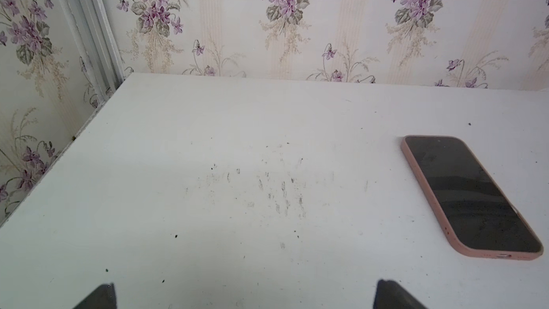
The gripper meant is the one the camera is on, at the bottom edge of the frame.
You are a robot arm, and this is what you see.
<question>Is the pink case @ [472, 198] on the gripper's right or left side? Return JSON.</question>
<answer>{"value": "right"}</answer>
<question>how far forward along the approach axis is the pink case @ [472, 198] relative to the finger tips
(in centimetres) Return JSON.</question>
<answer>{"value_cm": 15.4}</answer>
